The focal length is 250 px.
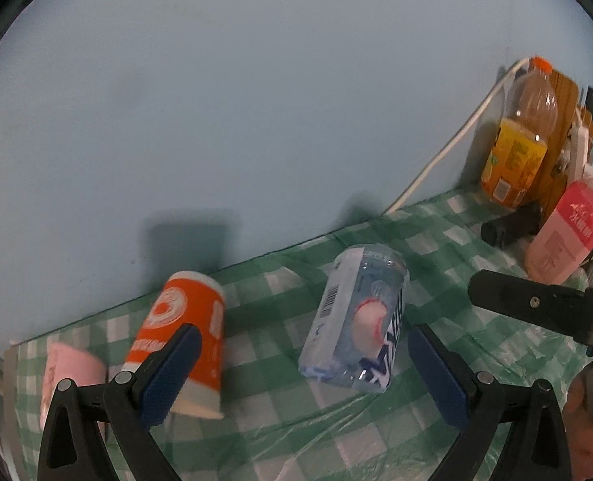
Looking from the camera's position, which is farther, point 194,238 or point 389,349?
point 194,238

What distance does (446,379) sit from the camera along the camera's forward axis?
0.06 meters

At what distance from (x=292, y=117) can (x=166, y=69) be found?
0.356 ft

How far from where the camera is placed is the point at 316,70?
163 millimetres

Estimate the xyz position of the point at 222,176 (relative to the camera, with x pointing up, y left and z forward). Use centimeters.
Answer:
(5.6, 6.4, 20.3)

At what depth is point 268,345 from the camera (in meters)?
0.21

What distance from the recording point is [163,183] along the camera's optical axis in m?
0.18

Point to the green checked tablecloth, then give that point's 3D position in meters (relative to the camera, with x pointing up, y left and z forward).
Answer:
(385, 423), at (-0.151, -0.073, 0.153)

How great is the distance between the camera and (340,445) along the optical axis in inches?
5.71

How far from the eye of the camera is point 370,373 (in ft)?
0.43

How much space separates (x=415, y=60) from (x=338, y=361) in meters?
0.27

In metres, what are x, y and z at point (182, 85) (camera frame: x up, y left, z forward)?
(0.110, 0.080, 0.136)

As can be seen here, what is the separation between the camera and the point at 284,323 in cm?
22.5

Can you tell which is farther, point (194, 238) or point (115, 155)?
point (194, 238)

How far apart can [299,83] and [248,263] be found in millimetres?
193

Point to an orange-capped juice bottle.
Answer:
(518, 141)

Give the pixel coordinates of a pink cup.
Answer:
[78,365]

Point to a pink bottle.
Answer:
(563, 238)

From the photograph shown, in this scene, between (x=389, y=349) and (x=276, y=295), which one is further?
(x=276, y=295)

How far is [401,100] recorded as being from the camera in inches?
8.08

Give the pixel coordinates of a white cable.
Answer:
[445,150]

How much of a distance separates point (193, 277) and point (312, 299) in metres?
0.12
